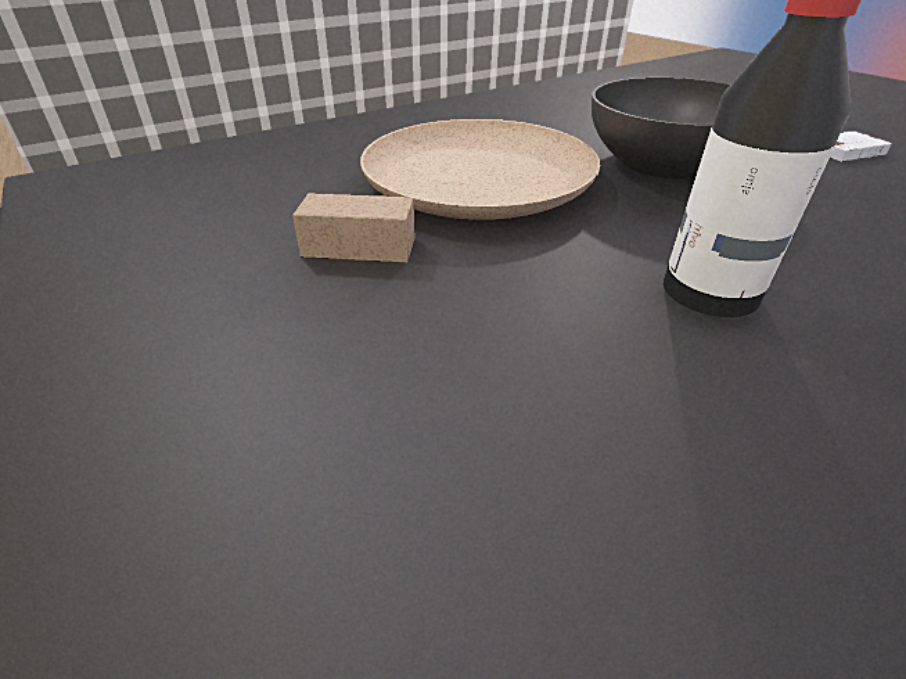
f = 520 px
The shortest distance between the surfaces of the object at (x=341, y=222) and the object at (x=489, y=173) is 0.019 m.
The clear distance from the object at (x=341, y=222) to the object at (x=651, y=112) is 0.216 m.
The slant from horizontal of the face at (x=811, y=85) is 64°.
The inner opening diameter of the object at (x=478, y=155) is 0.219 m.
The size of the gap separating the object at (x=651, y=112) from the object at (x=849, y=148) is 0.094 m.
